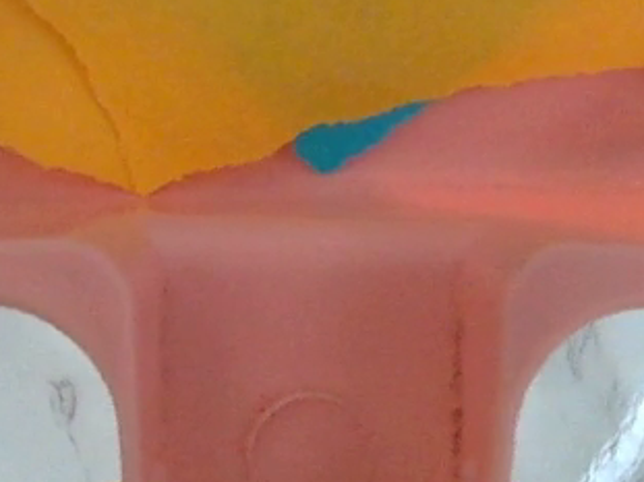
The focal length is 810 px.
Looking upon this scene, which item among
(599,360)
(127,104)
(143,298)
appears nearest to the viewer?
(143,298)

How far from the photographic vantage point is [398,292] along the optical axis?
5.6 centimetres

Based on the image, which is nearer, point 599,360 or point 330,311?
point 330,311

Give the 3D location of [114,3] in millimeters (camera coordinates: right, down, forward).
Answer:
(-21, -24, 81)

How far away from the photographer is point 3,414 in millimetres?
242

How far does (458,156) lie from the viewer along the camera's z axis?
0.277 ft

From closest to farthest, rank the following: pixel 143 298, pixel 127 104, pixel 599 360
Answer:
pixel 143 298 → pixel 127 104 → pixel 599 360

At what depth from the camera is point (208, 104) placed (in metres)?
0.084

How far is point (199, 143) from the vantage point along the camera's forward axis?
8.4cm

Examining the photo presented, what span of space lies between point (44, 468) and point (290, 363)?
211 millimetres

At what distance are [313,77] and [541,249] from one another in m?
0.037

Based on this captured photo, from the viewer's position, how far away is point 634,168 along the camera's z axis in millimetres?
82

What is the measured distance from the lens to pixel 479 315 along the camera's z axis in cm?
5.5

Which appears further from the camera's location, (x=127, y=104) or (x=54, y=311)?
(x=127, y=104)

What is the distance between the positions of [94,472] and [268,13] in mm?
196

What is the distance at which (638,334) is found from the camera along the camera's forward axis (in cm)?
26.9

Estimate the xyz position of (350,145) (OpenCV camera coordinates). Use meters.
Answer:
(0.003, -0.010, 0.085)

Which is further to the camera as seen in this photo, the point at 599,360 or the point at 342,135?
the point at 599,360

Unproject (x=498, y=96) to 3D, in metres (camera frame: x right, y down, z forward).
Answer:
(0.019, -0.016, 0.088)

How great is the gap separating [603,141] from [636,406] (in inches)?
8.12

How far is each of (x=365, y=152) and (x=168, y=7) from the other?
0.025 metres

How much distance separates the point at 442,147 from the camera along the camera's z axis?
8.5cm

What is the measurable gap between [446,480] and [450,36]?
0.046 metres
